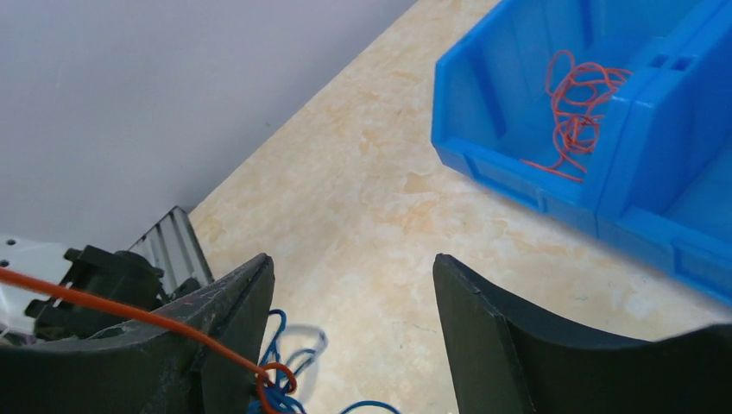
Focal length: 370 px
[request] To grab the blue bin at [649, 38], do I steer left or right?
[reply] right
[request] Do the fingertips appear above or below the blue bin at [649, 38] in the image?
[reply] below
